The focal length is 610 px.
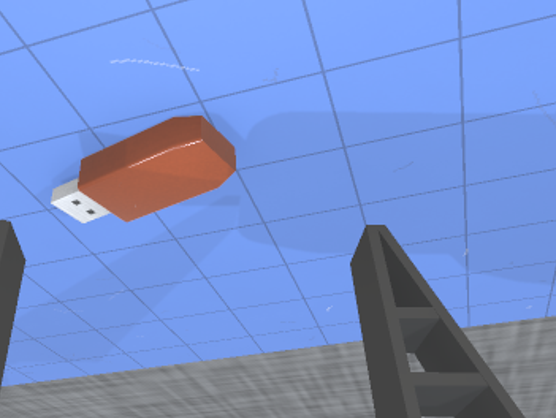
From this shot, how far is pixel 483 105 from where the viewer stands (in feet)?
0.460

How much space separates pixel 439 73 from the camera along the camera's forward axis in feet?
0.427

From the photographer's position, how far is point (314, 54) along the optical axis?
0.122 meters

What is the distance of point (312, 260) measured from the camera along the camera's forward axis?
7.74 inches

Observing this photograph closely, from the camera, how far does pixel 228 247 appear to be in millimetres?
186

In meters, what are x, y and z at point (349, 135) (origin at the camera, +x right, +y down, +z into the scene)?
(0.016, -0.017, 0.145)

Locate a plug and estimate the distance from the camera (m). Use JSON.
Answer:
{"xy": [149, 171], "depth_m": 0.135}

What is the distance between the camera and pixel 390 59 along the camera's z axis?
0.125m

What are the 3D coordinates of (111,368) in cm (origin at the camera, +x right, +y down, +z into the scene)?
(-7.3, 6.9, 26.9)

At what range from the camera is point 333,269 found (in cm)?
20.3

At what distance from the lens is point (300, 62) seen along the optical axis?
0.406ft
